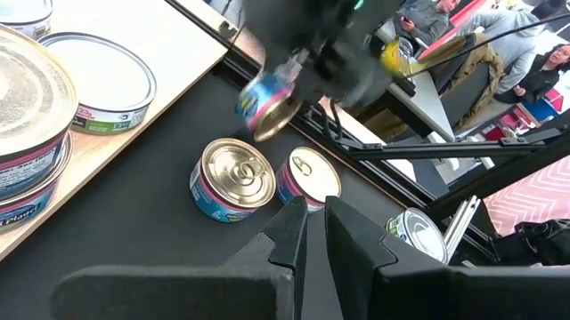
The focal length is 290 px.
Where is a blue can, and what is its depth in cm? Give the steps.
Location: (265, 108)
Opposite edges: (246, 86), (285, 125)
Size in the image = √((285 − 246)² + (125 − 86)²) = 55 px
Real size ≈ 6.9 cm
Depth = focal length × real size / size in the image = 290 × 6.9 / 55 = 36.4 cm
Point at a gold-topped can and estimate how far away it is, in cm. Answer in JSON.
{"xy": [38, 92], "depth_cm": 13.5}
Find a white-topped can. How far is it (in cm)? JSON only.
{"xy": [307, 176], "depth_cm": 37.3}
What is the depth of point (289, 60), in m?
0.232
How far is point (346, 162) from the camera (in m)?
0.527
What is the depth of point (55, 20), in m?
0.271
